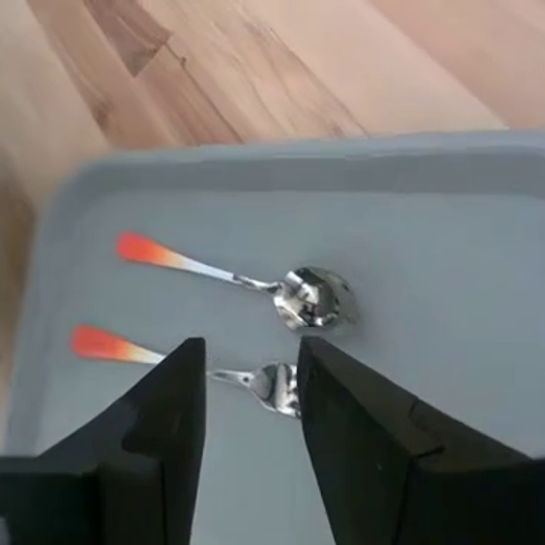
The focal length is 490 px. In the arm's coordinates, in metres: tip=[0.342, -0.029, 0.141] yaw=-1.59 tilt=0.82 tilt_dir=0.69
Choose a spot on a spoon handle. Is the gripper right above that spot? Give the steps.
Spoon handle: pixel (141, 250)
Where the gripper would land: (411, 375)
Error right in the image ≈ -0.160 m
Error up in the image ≈ 0.084 m
Image right, in the arm's axes = (cos(yaw), sin(yaw)) = (cos(-1.59), sin(-1.59)) = (-0.019, -1.000)
Image up, in the arm's axes = (-sin(yaw), cos(yaw)) = (1.000, -0.019)
Move = error right × image right + error up × image up = -0.160 × (-0.019, -1.000) + 0.084 × (1.000, -0.019) = (0.087, 0.158) m
Goal = tip + move = (0.342, -0.029) + (0.087, 0.158) = (0.429, 0.129) m
Length of the move = √(0.087² + 0.158²) = 0.180 m
Lined up (within 0.02 m)? 0.180 ≥ 0.02, so no
